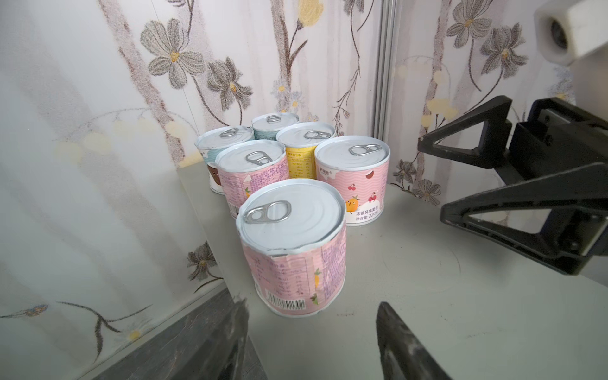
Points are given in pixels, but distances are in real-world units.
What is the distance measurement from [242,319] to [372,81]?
803 millimetres

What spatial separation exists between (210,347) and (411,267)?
0.156 metres

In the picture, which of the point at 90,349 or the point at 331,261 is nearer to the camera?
the point at 331,261

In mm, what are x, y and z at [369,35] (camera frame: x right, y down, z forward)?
(181, -438, 655)

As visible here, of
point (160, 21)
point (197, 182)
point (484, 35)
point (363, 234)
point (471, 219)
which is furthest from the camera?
point (484, 35)

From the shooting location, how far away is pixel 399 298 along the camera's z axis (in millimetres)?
153

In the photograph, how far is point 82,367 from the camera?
452 millimetres

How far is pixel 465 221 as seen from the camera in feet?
0.477

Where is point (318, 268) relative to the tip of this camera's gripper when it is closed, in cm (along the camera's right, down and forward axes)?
(0.5, -0.6, 3.3)

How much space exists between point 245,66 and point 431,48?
517 mm

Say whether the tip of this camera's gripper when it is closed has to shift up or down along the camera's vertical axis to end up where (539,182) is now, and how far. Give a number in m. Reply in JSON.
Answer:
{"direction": "up", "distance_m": 0.054}

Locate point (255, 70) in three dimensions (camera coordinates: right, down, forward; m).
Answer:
(-0.127, -0.251, 0.484)

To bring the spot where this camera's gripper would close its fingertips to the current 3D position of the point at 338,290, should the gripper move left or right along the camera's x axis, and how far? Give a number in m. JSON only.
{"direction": "right", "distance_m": 0.022}

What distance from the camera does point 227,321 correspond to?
7.6cm

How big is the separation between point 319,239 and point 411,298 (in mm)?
88

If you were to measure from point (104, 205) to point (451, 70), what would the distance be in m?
0.858

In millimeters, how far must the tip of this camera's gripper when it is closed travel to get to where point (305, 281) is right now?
35

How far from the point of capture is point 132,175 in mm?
404

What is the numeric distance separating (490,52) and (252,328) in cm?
71.5

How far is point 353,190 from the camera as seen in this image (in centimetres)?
19.4

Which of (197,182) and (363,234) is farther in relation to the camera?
(197,182)

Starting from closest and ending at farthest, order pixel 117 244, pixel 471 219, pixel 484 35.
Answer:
pixel 471 219
pixel 117 244
pixel 484 35

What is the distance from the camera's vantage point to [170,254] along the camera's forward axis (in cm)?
49.8

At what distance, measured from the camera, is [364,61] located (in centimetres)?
68.1

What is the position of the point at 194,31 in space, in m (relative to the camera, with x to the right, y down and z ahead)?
(-0.215, -0.269, 0.391)

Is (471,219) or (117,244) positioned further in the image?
(117,244)

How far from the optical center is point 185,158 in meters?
0.452
